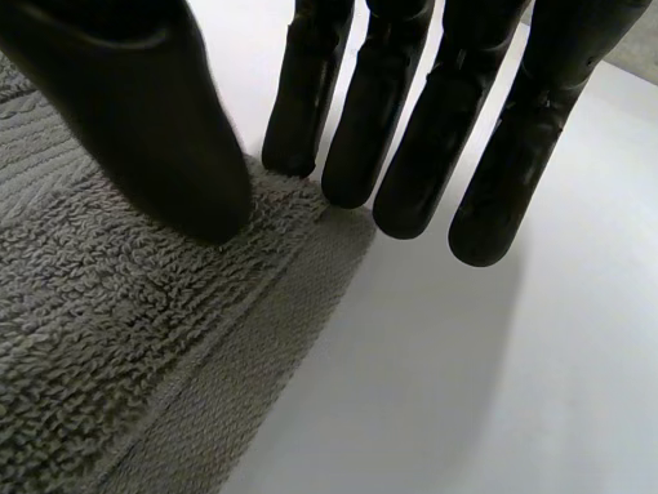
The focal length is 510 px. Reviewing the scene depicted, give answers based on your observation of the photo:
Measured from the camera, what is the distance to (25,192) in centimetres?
11.3

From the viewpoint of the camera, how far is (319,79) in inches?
5.62

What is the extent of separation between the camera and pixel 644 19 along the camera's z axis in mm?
459

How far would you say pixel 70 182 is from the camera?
0.389ft

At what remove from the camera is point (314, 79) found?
5.61 inches

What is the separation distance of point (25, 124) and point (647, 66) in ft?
1.735

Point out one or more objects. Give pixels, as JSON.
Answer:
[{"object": "towel", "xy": [74, 334]}]

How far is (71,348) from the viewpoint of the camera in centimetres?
8.7

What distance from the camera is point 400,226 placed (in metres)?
0.122

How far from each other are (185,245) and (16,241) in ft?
0.109

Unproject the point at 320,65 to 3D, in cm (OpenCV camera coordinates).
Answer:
(-0.2, -5.1, 14.3)

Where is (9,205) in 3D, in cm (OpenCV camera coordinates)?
(-6.9, -0.9, 10.9)

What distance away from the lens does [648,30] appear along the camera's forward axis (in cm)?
46.2
